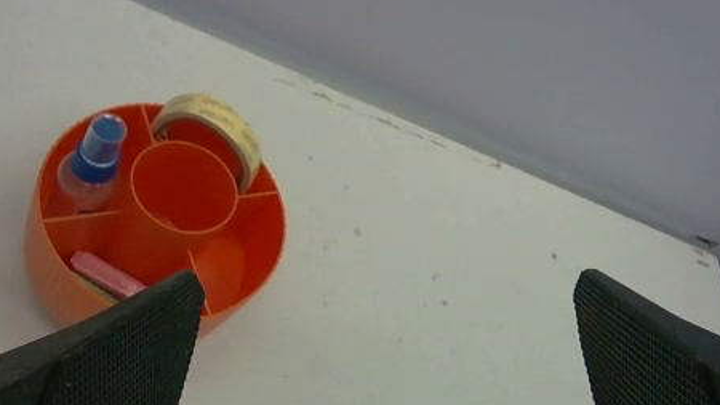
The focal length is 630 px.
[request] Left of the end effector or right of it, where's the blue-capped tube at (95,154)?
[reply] left
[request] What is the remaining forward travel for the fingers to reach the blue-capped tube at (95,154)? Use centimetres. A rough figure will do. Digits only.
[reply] 15
